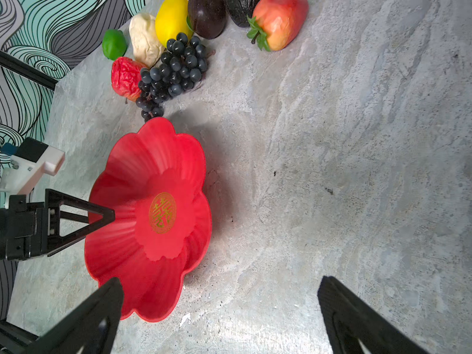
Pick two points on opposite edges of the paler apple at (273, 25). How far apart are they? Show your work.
Actual size ≈ 6.3 cm
Edges: (251, 25), (302, 25)
Size in the image = 302 - 251 = 51 px
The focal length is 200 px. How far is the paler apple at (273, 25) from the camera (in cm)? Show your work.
Depth = focal length × actual size / size in the image = 200 × 6.3 / 51 = 24.7 cm
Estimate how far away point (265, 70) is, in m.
0.276
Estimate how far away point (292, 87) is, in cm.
25.1
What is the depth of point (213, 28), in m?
0.326
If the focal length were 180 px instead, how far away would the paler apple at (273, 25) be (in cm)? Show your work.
Depth = focal length × actual size / size in the image = 180 × 6.3 / 51 = 22.2 cm
